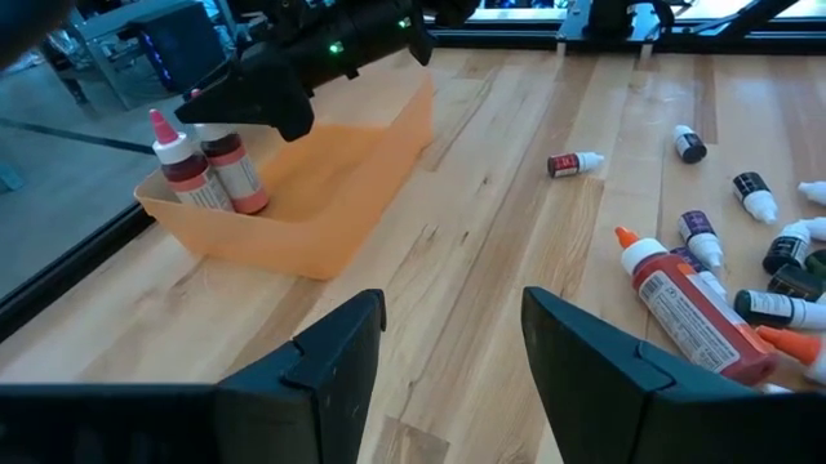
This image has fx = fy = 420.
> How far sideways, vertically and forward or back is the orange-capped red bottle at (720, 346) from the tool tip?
right by 0.147 meters, down by 0.070 meters, forward by 0.085 meters
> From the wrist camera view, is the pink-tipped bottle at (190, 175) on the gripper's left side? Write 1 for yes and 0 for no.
1
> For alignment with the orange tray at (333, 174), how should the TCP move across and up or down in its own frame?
left by 0.097 meters, down by 0.033 meters
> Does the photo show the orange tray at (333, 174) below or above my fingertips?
above
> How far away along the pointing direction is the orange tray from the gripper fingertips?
0.336 meters
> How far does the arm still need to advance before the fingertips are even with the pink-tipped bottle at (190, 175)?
0.235 meters
